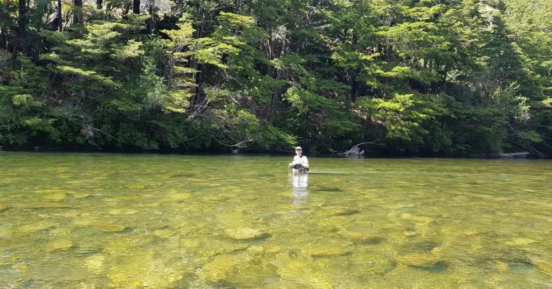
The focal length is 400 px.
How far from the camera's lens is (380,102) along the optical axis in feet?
94.9

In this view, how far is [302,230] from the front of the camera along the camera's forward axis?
19.1ft

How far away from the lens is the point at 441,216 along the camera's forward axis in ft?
23.5

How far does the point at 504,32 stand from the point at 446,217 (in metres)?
38.0

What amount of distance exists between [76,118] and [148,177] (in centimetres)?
1227

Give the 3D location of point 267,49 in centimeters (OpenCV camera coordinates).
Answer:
(-65, -742, 3133)

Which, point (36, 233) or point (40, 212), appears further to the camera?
point (40, 212)

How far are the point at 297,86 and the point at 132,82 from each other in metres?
11.6

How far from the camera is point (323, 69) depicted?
31.7 metres

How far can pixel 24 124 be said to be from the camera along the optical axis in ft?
64.7

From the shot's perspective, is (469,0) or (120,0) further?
(469,0)

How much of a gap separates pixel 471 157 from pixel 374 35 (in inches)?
516

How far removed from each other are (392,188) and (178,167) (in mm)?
7764

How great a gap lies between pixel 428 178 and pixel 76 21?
24.0m

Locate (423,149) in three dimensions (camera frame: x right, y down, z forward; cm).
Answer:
(1274, 47, 3462)

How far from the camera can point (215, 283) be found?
373cm

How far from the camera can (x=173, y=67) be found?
22891 millimetres

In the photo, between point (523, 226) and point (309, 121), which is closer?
point (523, 226)

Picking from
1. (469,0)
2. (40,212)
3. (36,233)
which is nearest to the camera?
(36,233)

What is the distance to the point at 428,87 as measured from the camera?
127 feet

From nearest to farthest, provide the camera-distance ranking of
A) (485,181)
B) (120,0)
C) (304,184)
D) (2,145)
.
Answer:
(304,184) → (485,181) → (2,145) → (120,0)

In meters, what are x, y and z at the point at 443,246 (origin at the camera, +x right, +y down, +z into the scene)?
(2.18, 1.33, 5.23)

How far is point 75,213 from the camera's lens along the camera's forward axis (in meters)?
6.46
